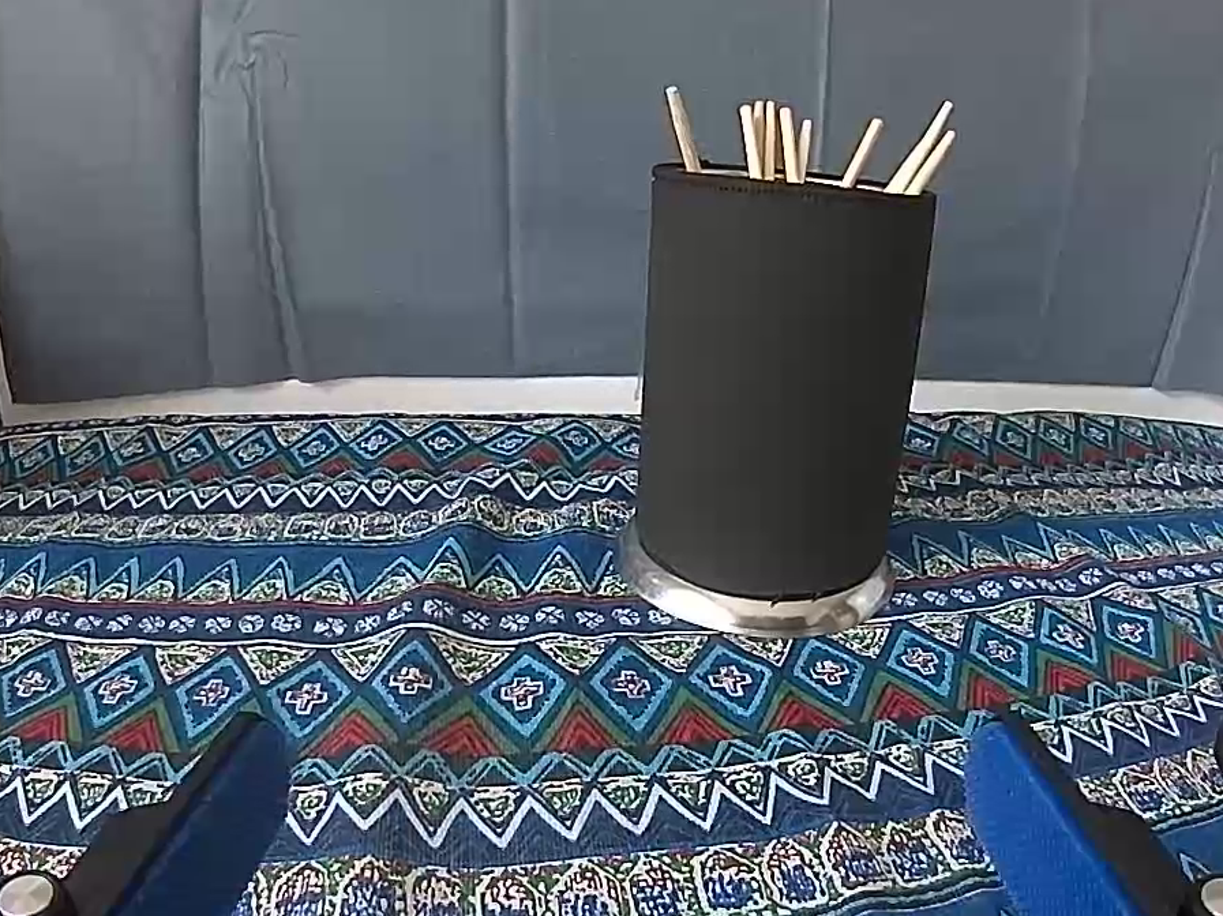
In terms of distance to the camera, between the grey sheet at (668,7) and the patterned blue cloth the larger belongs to the grey sheet.
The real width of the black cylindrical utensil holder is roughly 3.9 inches.
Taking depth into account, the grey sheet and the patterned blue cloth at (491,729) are 16.9 inches apart.
